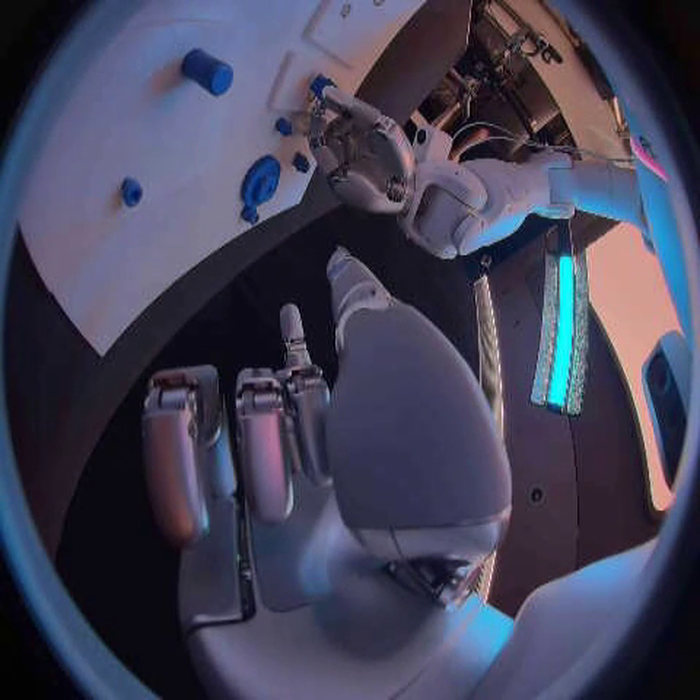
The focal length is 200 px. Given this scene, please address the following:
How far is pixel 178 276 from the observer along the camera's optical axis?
18.3 centimetres

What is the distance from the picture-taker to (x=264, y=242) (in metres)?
0.379

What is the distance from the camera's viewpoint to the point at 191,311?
0.272 meters

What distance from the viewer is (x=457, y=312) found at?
5.362 ft

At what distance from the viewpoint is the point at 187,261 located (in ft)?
0.607

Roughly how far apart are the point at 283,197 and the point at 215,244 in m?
0.143

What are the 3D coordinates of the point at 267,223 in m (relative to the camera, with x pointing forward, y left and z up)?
(0.338, 0.150, 0.197)

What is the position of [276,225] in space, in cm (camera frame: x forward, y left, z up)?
(37.4, 14.6, 21.3)

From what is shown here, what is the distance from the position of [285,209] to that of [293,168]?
0.084m

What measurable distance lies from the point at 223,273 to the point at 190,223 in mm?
169

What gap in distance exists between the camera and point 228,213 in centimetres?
20.1

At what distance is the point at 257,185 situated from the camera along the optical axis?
7.73 inches

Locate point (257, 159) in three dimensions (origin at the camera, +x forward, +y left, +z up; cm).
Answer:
(17.6, 10.2, 17.9)

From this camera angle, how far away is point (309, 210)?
467mm

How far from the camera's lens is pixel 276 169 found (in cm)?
20.2
